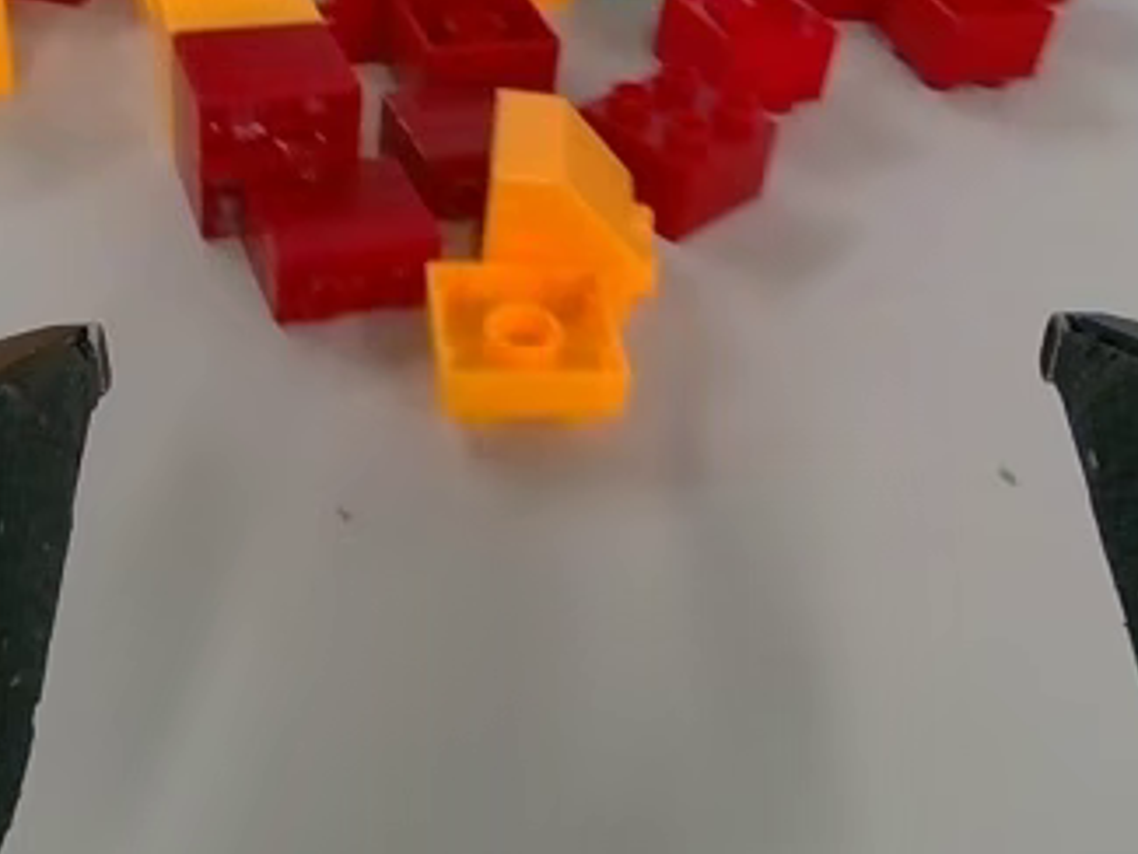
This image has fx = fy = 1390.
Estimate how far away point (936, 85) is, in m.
0.350
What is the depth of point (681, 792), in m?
0.180
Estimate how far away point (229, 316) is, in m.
0.248
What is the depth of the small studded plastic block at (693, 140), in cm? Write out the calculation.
Real span ≈ 3.1 cm
Edges: (655, 79), (735, 207)
Span in pixels = √((735 - 655)² + (207 - 79)²) = 151 px
Distance from the camera = focal length × real span / span in pixels = 1390 × 3.1 / 151 = 28.5 cm
